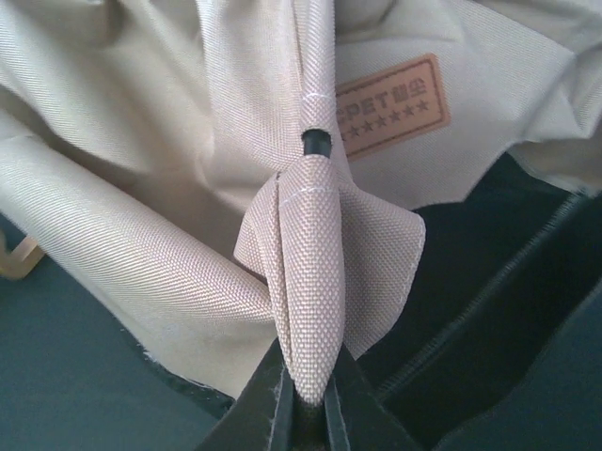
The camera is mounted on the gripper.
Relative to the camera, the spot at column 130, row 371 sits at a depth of 301 mm.
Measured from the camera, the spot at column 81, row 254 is 125 mm away.
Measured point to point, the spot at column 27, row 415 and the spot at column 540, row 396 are 383 mm apart.
